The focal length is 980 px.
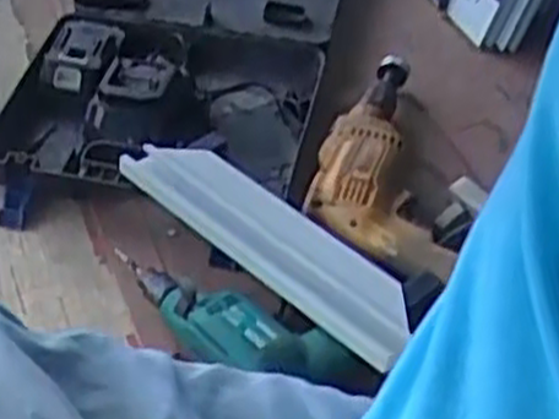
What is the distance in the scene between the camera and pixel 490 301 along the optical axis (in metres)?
0.26

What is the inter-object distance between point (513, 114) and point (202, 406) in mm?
848

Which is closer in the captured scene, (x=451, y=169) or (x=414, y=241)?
(x=414, y=241)

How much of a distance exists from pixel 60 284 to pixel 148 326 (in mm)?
105

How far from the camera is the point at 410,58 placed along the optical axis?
113.1 centimetres

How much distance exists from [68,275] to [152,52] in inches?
11.68

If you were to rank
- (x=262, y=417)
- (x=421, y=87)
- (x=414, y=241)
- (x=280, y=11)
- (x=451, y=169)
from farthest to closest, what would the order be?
(x=280, y=11) → (x=421, y=87) → (x=451, y=169) → (x=414, y=241) → (x=262, y=417)

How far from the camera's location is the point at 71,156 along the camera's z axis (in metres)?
1.00

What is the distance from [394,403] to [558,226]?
6.9cm

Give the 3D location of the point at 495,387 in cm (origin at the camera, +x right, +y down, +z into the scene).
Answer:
(5.3, 4.4, 25.0)

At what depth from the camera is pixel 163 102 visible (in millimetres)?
1000

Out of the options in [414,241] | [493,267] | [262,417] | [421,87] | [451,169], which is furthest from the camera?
[421,87]

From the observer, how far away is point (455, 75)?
113.9 centimetres

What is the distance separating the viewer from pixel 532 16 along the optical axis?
3.805 ft

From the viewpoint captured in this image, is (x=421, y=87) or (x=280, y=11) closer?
(x=421, y=87)

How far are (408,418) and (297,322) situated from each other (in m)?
0.58

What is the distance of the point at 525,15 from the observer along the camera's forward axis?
1.16 m

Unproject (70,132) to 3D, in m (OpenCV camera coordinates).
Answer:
(-0.222, -0.082, 1.028)

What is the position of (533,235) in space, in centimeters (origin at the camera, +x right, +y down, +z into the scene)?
(6.2, 0.7, 25.1)

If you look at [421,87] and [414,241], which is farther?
[421,87]

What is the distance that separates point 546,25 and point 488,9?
0.07 meters

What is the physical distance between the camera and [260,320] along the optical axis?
2.689ft

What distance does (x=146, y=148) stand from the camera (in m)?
0.97
